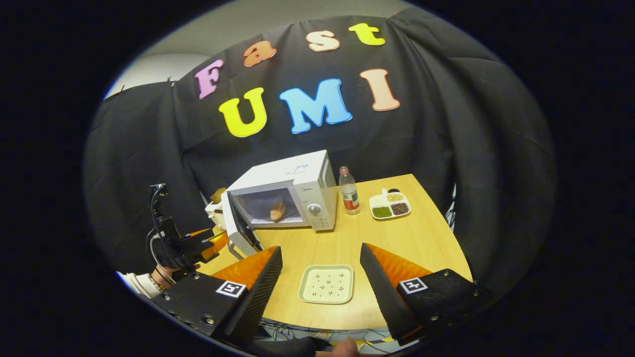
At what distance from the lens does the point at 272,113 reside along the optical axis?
0.756 meters

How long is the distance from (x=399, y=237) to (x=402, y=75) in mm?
868

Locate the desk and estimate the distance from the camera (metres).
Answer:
[421,238], 0.383 metres

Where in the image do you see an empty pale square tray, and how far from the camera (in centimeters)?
(327, 284), 34.7 centimeters

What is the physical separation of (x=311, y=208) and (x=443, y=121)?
792 millimetres

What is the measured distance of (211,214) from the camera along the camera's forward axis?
0.688m

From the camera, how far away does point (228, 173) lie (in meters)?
0.943

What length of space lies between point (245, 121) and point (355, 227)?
84.1cm

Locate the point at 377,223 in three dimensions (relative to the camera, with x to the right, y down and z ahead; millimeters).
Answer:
(209, 165, 515)

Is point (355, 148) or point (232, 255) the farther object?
point (355, 148)

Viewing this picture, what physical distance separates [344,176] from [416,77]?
74.9 cm

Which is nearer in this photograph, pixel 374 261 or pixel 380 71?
pixel 374 261

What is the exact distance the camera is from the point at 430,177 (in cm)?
72.9

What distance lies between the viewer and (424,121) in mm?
625

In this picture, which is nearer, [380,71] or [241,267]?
[241,267]

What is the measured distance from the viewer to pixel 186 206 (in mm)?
897

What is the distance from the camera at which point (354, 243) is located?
1.537ft

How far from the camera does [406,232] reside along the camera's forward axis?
43.0 centimetres

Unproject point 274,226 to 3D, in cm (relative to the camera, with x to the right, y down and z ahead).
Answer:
(-18.7, 21.4, 63.4)
